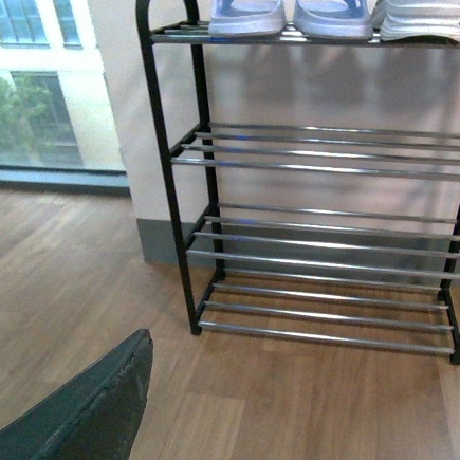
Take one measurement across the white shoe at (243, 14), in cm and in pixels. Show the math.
Real span ≈ 9.1 cm
Endpoints: (212, 14), (284, 14)
Span in pixels = 284 − 212 = 72 px
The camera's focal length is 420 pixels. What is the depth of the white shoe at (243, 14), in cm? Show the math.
Distance from the camera = focal length × real span / span in pixels = 420 × 9.1 / 72 = 53.1 cm
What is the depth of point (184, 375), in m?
0.728
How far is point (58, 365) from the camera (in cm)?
74.8
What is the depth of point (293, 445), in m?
0.622
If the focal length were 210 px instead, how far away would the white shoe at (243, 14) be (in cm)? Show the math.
Distance from the camera = focal length × real span / span in pixels = 210 × 9.1 / 72 = 26.5 cm
